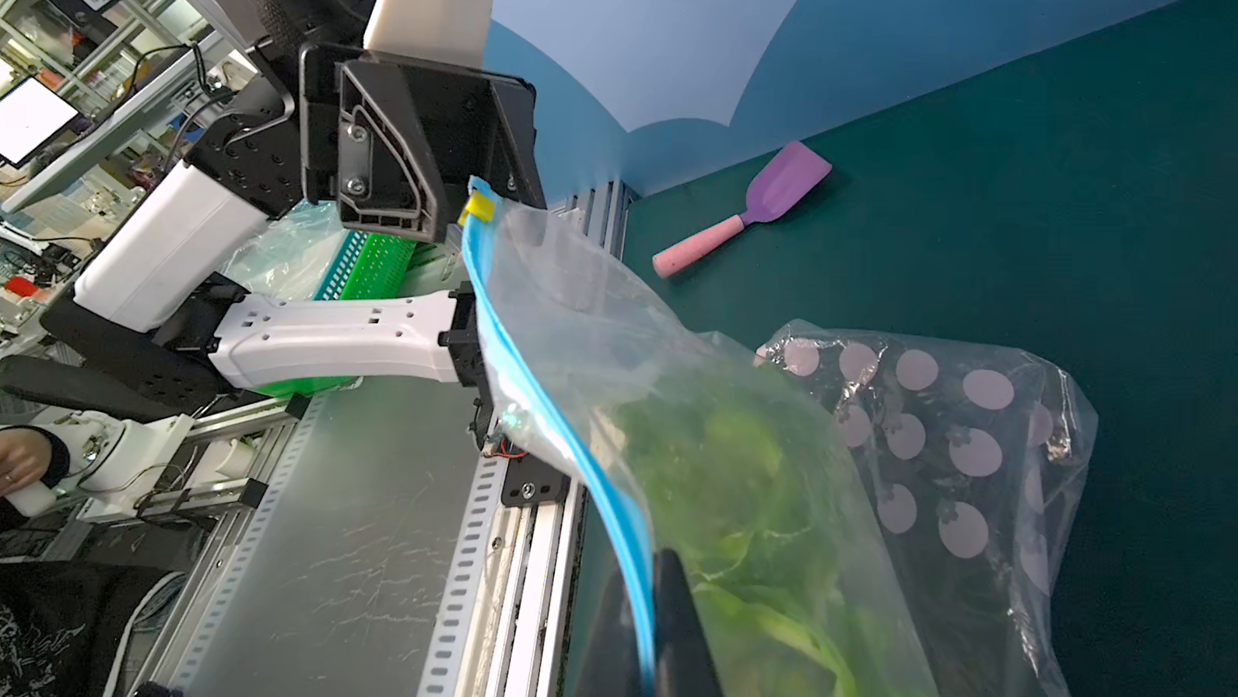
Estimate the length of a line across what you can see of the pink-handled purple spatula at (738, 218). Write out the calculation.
Physical span: about 19.4 cm
Opposite edges: (671, 275), (815, 154)
Span in the image = sqrt((815 - 671)^2 + (275 - 154)^2) = 188 px
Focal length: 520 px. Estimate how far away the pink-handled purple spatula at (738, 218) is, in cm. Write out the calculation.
Distance from the camera = focal length * physical span / span in the image = 520 * 19.4 / 188 = 53.7 cm
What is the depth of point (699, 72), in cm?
61.2
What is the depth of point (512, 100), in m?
0.229
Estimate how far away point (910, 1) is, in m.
0.521
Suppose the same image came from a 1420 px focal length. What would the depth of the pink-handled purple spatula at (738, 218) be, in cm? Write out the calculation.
Distance from the camera = focal length * physical span / span in the image = 1420 * 19.4 / 188 = 146.5 cm
